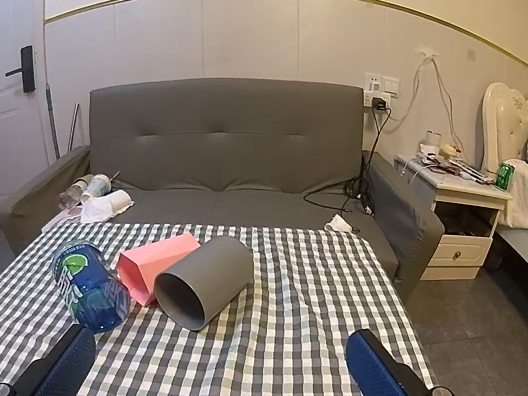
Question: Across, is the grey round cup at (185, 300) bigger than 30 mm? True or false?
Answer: true

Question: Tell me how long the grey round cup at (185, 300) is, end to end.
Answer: Best guess, 118 mm.

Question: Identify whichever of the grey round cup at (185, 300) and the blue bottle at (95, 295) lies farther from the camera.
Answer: the grey round cup

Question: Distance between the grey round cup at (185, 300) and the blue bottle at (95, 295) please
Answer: About 108 mm.

